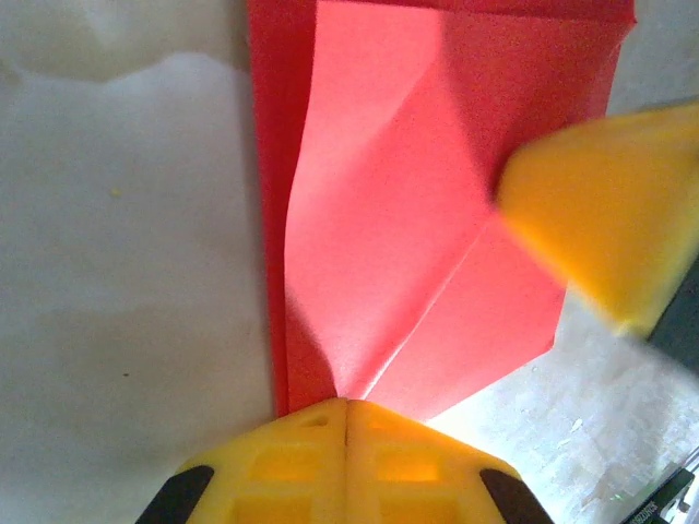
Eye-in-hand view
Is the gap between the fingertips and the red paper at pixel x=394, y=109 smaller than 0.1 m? Yes
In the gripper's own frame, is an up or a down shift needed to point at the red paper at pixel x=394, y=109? Up
